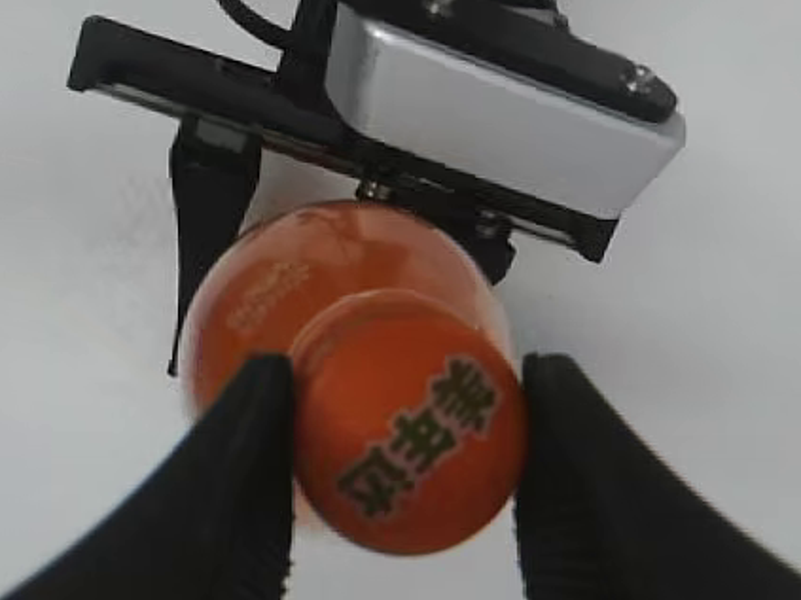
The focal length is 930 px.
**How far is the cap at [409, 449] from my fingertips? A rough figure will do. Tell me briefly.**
The straight-line distance between the gripper tips and the cap at [409, 449] is 15 mm.

